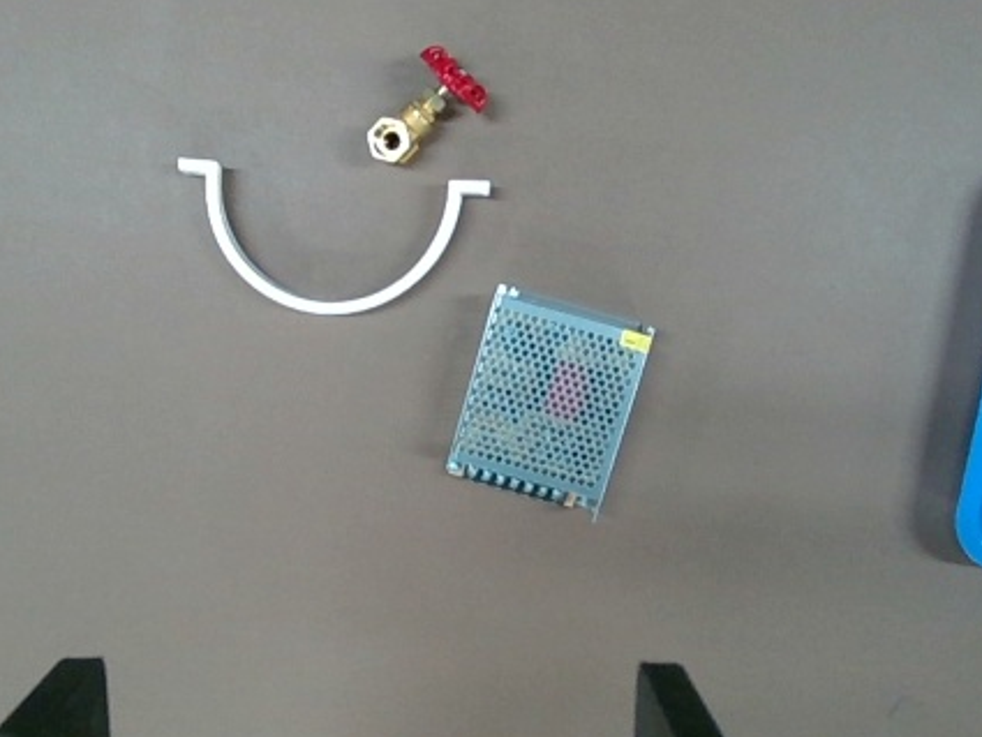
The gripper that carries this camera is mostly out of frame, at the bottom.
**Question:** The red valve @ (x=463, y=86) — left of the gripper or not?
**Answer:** No

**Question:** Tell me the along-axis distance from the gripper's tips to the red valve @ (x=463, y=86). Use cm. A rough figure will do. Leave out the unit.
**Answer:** 39

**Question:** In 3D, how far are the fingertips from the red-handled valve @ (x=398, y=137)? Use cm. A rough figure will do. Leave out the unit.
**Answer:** 45

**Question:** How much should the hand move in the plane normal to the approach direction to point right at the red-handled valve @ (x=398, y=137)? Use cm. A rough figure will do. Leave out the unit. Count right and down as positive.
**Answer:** [-1, -17]

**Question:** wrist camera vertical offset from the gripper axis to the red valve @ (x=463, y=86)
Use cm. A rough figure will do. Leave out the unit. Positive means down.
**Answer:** -20

